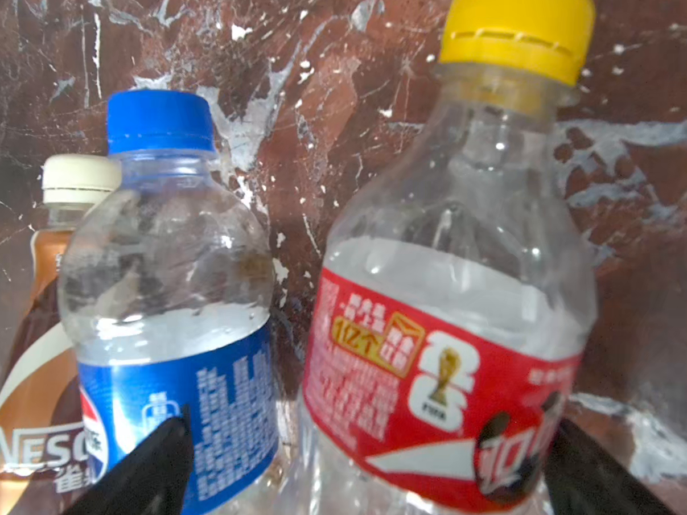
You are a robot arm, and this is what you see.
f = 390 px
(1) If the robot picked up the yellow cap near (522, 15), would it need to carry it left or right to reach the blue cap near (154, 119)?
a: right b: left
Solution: b
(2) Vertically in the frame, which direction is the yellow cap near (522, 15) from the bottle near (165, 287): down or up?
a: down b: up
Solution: b
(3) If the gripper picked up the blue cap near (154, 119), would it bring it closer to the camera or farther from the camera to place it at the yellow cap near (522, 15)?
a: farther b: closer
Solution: b
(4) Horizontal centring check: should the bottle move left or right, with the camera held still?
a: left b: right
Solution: b
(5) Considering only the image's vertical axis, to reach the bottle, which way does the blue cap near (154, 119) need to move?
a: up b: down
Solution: b
